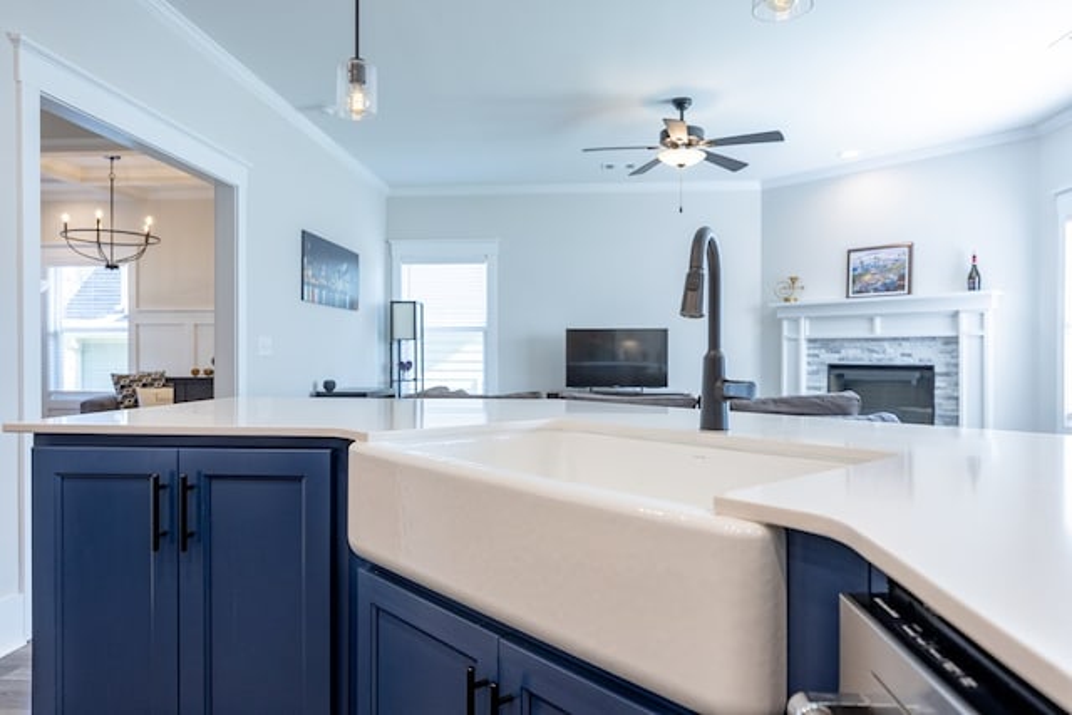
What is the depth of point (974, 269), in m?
5.125
